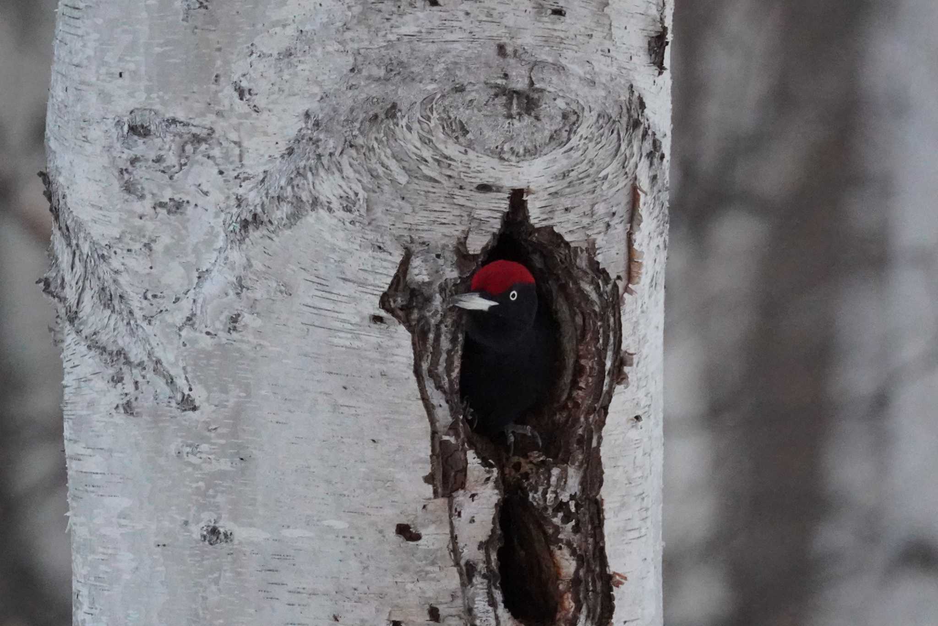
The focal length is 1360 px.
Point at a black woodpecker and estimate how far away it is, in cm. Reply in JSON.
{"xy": [504, 349], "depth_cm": 156.2}
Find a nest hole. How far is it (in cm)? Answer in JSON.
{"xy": [556, 320], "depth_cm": 138.8}
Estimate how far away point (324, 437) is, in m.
1.129
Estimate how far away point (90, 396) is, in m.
1.168
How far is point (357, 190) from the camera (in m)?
1.106
